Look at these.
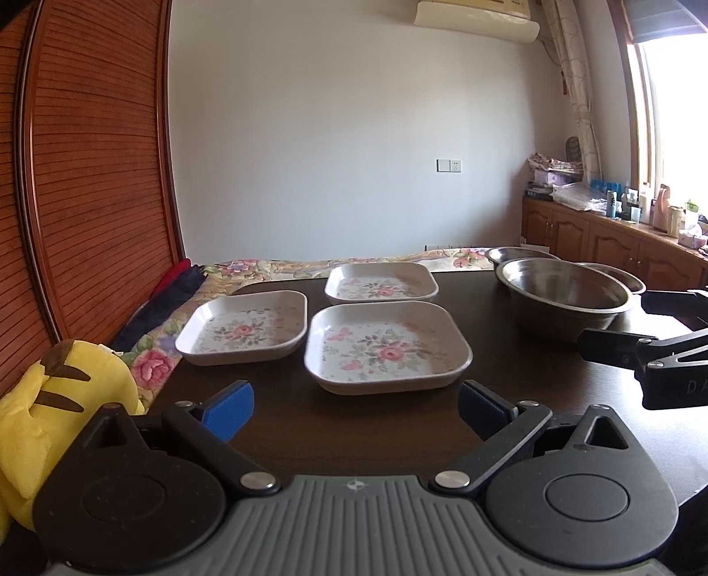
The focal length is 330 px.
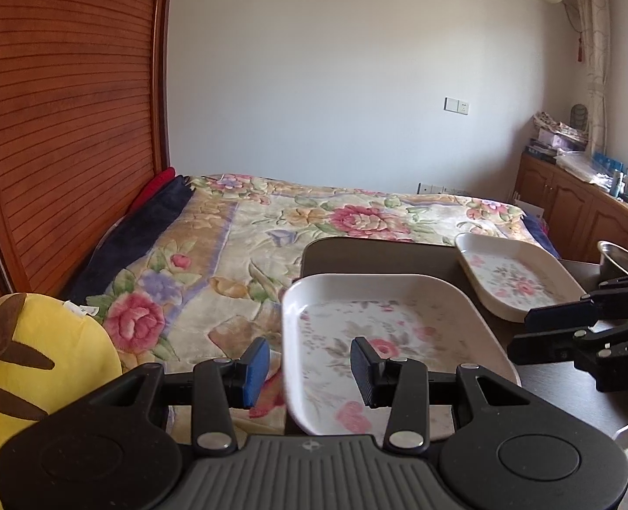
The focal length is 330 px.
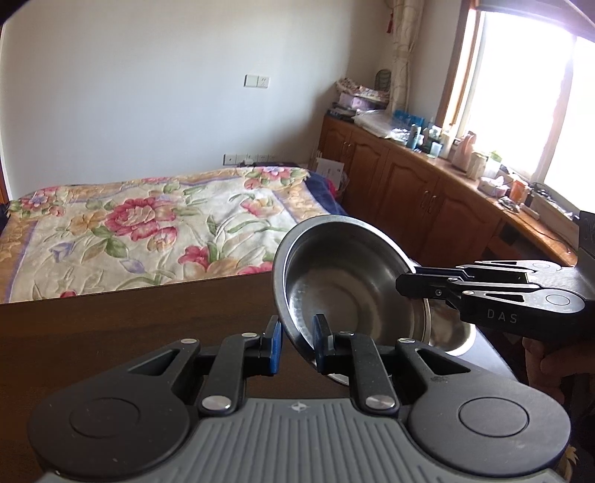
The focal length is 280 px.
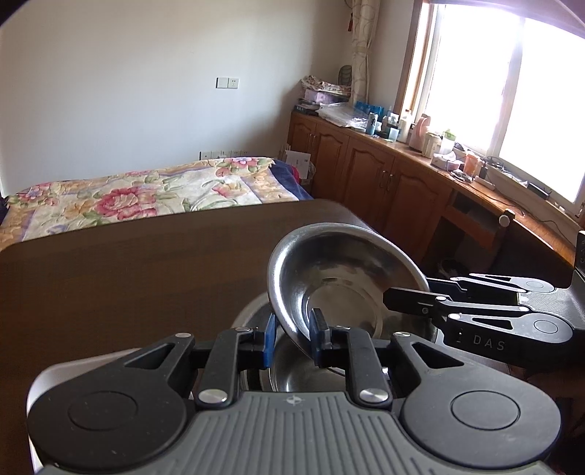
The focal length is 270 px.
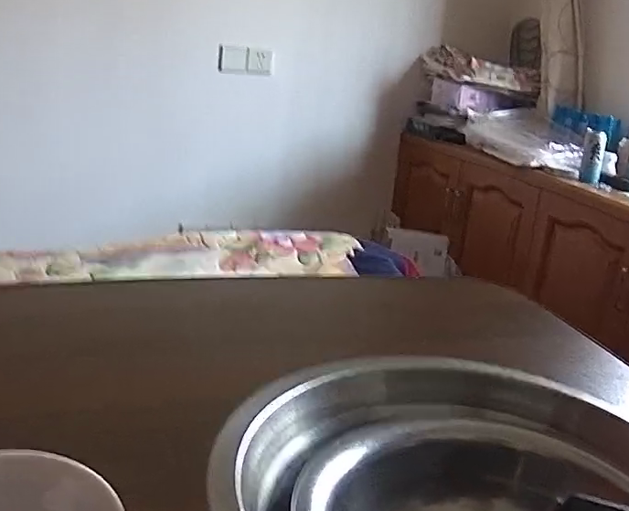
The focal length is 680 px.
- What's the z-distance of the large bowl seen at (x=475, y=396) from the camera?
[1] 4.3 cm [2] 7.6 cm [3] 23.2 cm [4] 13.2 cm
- 3
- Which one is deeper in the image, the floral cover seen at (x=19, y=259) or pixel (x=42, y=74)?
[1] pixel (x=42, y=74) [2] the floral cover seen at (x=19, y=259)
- 1
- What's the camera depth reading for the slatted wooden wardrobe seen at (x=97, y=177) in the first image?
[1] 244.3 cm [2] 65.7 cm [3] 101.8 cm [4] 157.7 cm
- 2
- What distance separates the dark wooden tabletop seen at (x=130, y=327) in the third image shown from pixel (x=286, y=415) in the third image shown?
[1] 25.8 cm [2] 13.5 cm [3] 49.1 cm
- 1
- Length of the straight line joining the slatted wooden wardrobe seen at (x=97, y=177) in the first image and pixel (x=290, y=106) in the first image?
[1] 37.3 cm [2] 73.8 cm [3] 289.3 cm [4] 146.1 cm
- 4
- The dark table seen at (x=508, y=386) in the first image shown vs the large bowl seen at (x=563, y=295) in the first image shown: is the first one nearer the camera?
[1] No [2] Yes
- 2
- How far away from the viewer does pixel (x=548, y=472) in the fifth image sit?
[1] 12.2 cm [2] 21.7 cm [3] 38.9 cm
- 2
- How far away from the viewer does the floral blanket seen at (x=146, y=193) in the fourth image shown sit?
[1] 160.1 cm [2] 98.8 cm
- 2
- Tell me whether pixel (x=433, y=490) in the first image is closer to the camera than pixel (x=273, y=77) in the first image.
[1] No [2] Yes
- 2
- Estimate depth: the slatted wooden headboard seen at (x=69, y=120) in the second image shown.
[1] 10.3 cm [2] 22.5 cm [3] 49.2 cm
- 3
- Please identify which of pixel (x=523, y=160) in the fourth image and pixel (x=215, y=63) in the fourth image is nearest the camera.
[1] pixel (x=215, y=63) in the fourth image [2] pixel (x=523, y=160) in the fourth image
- 2
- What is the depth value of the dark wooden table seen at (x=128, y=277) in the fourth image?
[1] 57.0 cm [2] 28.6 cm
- 2
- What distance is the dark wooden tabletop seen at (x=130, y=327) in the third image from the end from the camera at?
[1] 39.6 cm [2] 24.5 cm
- 2
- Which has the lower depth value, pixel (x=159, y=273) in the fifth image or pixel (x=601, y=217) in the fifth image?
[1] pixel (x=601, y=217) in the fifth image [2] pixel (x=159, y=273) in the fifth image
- 2
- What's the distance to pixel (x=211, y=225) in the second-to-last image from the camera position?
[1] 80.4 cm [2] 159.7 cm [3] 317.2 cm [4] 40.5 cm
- 4
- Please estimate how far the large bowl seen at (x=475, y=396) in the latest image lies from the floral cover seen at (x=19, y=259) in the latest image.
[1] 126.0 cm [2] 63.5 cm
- 1
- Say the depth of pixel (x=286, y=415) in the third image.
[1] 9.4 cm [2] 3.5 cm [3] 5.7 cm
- 3
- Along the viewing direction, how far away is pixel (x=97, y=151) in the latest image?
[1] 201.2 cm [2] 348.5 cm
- 1
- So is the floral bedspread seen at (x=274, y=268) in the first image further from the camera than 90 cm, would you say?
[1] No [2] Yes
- 2
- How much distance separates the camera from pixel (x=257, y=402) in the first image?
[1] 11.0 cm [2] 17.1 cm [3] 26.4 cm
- 3
